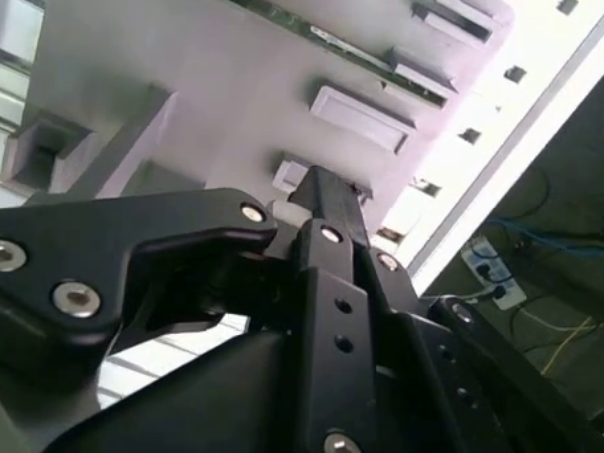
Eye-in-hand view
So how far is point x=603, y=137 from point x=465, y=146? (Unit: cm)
104.1 cm
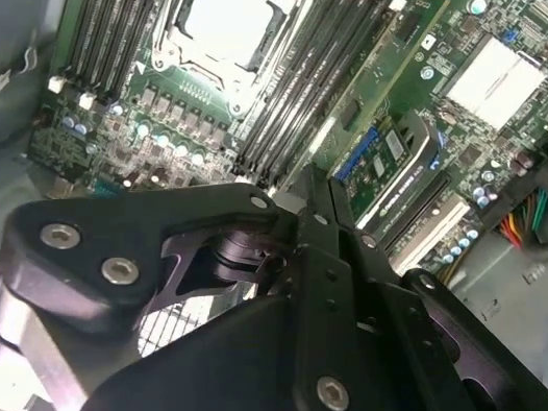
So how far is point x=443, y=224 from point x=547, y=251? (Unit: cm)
7.1 cm
